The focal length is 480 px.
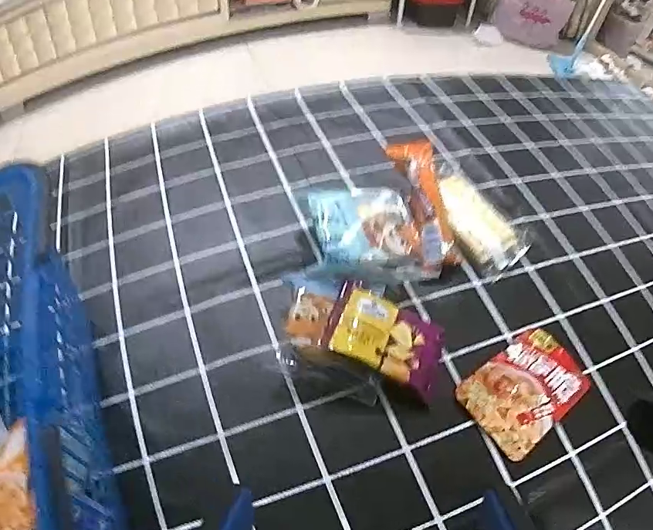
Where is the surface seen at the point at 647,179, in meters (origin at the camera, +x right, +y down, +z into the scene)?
(0.356, -0.118, 0.446)

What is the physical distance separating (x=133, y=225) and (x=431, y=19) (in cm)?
162.5

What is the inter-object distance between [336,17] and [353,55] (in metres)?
0.348

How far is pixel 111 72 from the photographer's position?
142.4 centimetres

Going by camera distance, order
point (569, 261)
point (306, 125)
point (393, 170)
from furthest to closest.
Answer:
point (306, 125) > point (393, 170) > point (569, 261)

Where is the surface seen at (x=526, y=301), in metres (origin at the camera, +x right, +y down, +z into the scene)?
(0.150, 0.023, 0.333)

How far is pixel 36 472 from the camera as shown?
0.131 meters

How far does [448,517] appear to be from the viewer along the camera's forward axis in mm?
237

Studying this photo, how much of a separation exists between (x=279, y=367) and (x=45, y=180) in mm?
186

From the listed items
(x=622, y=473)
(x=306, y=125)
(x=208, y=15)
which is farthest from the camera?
(x=208, y=15)

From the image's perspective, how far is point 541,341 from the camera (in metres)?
0.308

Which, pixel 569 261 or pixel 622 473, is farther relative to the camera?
pixel 569 261

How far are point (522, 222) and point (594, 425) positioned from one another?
0.603ft

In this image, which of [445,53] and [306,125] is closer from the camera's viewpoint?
[306,125]

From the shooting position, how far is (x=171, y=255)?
1.159 ft

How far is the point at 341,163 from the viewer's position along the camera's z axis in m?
0.421

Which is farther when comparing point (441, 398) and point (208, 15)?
point (208, 15)

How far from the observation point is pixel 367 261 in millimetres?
305

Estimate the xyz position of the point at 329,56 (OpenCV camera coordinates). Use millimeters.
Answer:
(-2, -685, 1438)

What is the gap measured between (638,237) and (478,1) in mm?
1646

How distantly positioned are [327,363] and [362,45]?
1472 millimetres

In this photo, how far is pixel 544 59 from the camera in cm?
157.3

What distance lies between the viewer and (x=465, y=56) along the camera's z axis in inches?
59.16
